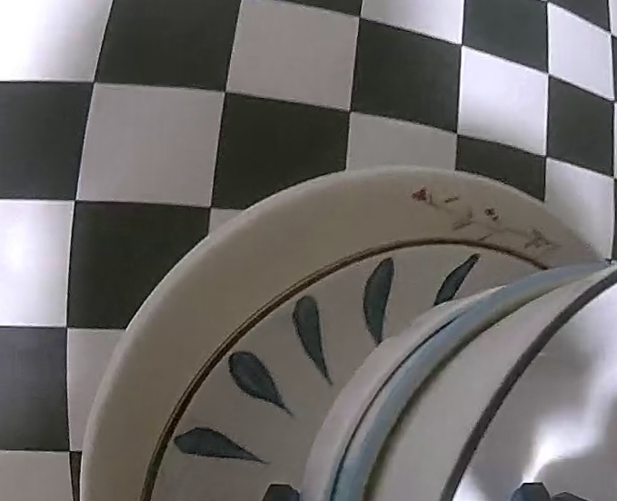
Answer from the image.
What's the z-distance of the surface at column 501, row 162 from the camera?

The camera is 20.2 centimeters from the surface at column 501, row 162.

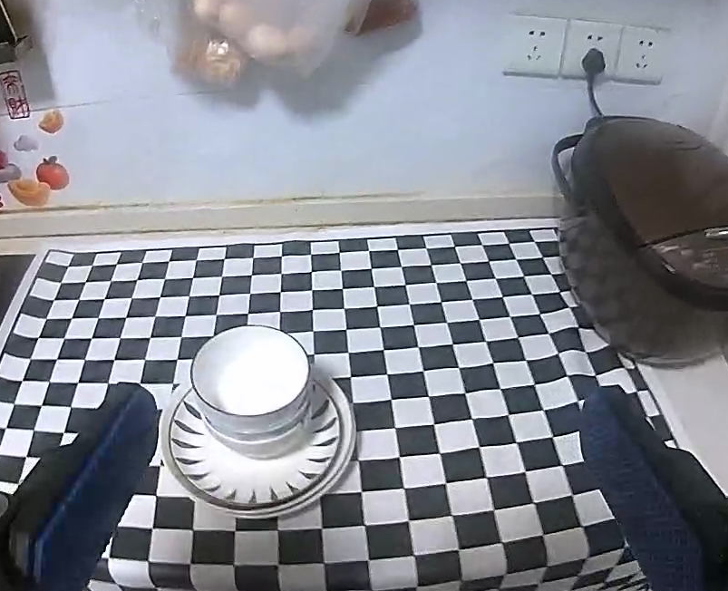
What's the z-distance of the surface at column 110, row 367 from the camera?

The camera is 64.0 centimeters from the surface at column 110, row 367.

